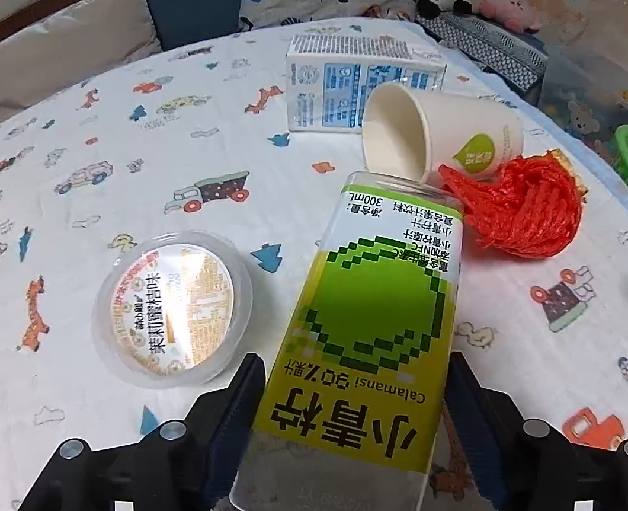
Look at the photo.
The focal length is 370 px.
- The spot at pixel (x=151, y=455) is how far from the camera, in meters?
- It's about 0.066 m away.
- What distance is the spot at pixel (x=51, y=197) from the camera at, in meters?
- Around 0.231 m.
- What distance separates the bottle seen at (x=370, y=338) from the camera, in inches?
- Approximately 4.2 in.
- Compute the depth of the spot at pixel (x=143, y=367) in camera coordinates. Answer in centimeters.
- Estimated at 12.6 cm.
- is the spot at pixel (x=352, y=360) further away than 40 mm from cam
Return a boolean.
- True
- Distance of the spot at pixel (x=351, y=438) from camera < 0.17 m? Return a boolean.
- True
